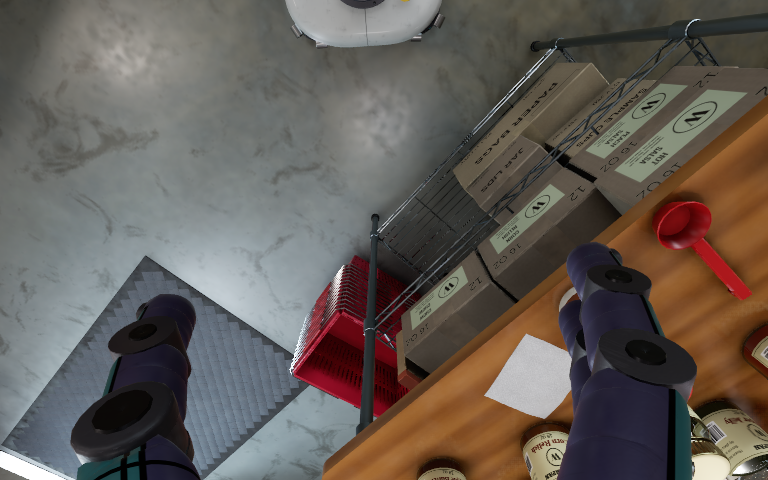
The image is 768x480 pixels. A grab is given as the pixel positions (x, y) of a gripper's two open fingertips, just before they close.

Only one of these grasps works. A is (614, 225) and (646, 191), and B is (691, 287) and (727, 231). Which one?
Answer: B

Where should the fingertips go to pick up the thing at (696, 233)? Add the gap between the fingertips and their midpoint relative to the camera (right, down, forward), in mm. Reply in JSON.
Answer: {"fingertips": [[686, 263], [714, 236]], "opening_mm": 38, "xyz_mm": [348, 11, 431]}

